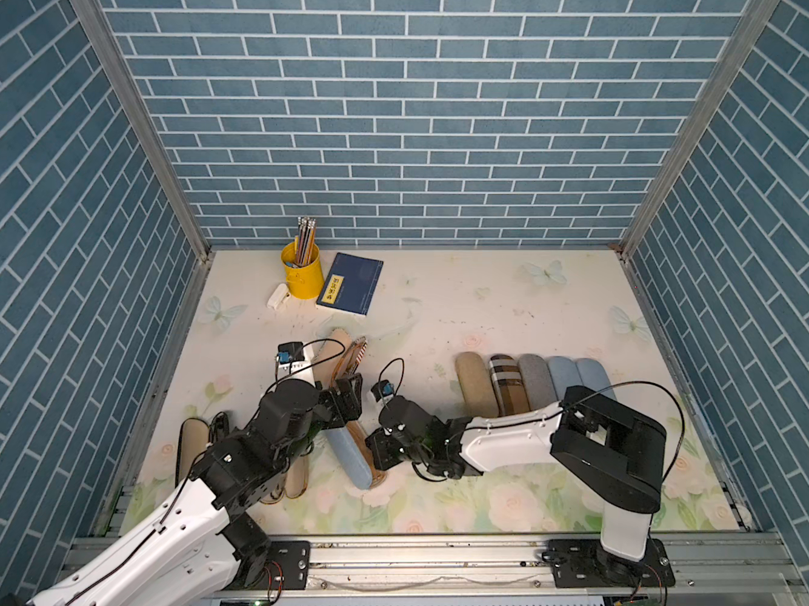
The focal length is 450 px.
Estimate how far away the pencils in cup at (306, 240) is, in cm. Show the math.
Opposite edges: (305, 265), (307, 215)
Real size ≈ 11.9 cm
Size in the image = sqrt((307 - 305)^2 + (265 - 215)^2) = 50 px
Depth = focal length * real size / size in the image = 450 * 11.9 / 50 = 107.1 cm
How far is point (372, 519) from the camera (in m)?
0.80
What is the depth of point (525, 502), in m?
0.82
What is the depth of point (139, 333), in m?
0.97
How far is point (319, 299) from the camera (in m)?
1.10
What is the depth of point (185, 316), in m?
1.13
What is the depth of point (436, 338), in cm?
104.8
